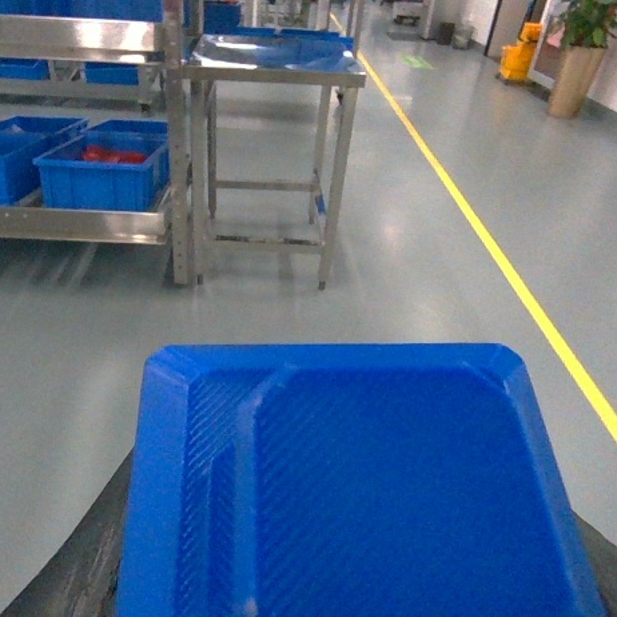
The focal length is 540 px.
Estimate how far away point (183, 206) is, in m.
1.815
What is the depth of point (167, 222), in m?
1.765
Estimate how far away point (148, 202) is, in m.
1.729
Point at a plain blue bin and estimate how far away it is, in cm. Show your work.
Location: (75, 183)
Edges: (40, 168), (160, 174)
Apparent size = sqrt((160 - 40)^2 + (174 - 168)^2) = 120 px
Real size ≈ 36.8 cm
Distance = focal length * real size / apparent size = 540 * 36.8 / 120 = 165.6 cm
